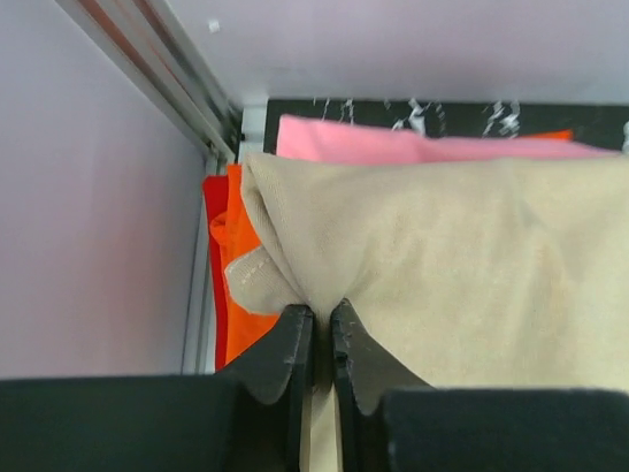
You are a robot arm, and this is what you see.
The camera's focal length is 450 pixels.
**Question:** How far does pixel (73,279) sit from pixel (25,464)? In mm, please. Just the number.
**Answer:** 206

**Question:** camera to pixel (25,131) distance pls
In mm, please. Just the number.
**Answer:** 183

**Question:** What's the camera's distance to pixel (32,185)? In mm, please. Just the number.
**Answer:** 188

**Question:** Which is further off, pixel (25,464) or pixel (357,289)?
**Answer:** pixel (357,289)

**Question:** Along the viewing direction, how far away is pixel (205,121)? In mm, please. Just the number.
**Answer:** 327

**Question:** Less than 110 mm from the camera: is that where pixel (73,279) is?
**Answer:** nope

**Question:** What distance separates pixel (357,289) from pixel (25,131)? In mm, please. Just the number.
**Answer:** 146

